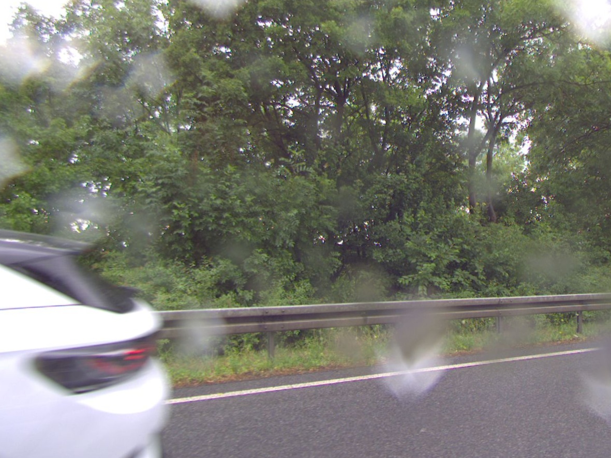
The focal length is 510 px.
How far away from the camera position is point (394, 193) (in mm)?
11445

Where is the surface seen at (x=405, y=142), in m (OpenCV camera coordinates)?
(2.52, -2.10, 12.69)

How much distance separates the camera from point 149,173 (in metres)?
9.30

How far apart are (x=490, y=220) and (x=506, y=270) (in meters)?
2.62

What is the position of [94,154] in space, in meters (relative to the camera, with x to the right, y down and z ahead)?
(-4.64, -1.59, 12.09)

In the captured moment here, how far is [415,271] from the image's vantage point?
1013cm

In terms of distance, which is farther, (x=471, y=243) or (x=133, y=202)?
(x=471, y=243)

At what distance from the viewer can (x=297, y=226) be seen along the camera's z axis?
970 cm

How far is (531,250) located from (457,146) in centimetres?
351

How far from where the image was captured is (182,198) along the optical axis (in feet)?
30.3

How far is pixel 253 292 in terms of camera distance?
7.47 ft

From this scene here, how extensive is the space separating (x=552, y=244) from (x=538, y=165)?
23.2 feet

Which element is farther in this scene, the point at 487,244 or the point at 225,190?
the point at 487,244

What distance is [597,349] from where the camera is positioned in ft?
23.6

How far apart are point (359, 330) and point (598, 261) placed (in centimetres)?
923

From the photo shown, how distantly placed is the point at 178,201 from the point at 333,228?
2.94 m

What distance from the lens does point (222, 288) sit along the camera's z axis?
2.26 meters

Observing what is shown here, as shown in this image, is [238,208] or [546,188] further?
[546,188]

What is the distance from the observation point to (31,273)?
2.08m

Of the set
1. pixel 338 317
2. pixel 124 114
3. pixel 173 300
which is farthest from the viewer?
pixel 124 114

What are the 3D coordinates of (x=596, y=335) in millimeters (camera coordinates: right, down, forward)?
(5082, 1789, 8327)

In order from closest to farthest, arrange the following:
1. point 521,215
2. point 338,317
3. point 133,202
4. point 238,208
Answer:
point 338,317
point 238,208
point 133,202
point 521,215

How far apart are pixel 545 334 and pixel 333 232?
4.49 m
